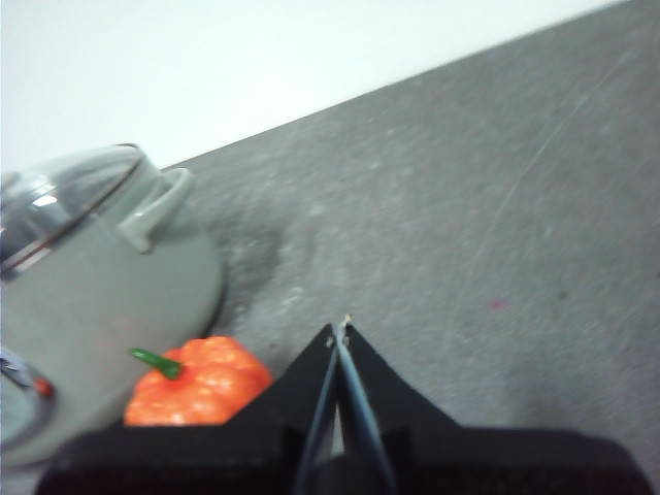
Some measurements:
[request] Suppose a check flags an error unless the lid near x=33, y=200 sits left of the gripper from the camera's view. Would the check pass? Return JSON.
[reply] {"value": "yes"}
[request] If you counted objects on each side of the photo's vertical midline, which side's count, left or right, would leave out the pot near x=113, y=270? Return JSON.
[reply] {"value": "right"}
